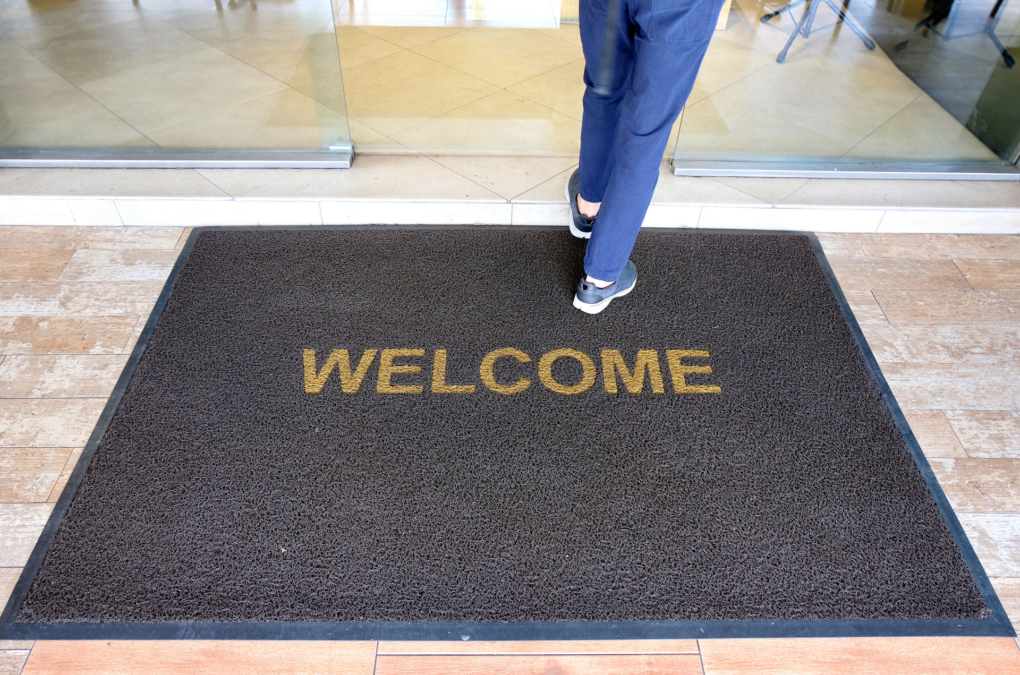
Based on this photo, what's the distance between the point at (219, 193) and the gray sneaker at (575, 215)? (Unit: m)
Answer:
1.12 m.
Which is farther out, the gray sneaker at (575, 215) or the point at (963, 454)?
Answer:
The gray sneaker at (575, 215).
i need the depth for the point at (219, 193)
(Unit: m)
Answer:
2.59 m.
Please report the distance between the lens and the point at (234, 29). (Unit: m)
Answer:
2.57 m.
